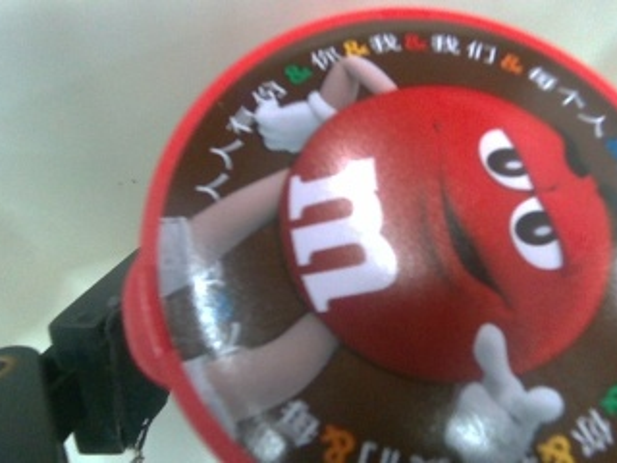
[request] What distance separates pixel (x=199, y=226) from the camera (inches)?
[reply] Close to 2 in.
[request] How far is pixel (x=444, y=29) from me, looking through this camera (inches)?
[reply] Close to 2 in.
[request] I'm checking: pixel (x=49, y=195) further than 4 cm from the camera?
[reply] Yes
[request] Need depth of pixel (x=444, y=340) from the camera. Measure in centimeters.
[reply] Pixel (x=444, y=340) sits about 4 cm away.
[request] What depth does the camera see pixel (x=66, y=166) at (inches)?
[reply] Looks like 3 in.
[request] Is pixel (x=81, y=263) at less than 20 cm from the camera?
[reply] Yes
